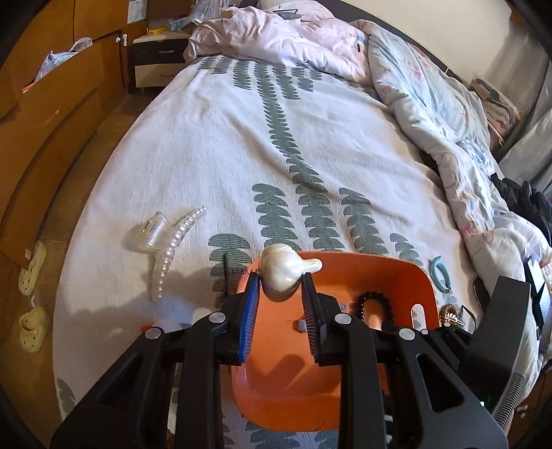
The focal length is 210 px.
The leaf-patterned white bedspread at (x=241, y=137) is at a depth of 0.32 meters.
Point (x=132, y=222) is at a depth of 0.21 meters.
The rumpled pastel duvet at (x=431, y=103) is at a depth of 0.76 meters.
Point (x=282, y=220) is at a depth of 0.27 meters.
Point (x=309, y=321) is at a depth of 0.09 meters.
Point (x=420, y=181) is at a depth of 0.40 meters.
